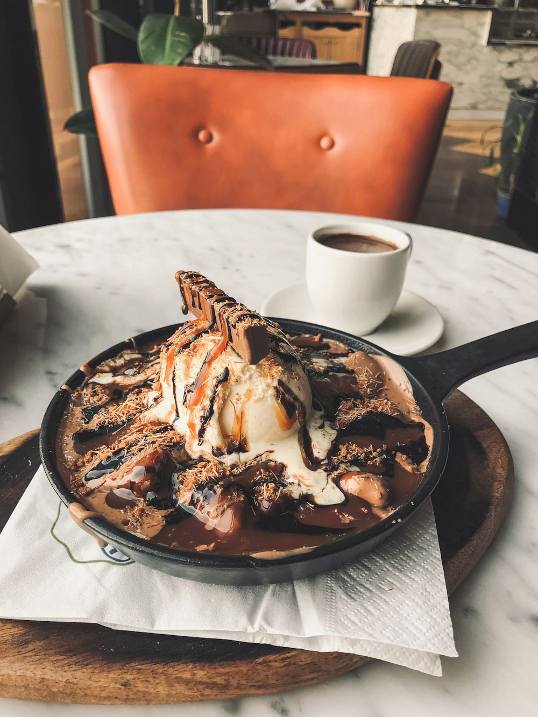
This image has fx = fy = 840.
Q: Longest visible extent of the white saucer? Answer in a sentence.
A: That's around 12.9 cm.
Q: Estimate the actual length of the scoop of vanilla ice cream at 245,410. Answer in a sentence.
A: I'd say 11.5 cm.
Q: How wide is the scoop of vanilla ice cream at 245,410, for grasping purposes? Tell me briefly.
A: Something like 6.8 cm.
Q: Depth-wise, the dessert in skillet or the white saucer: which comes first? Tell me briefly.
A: the dessert in skillet
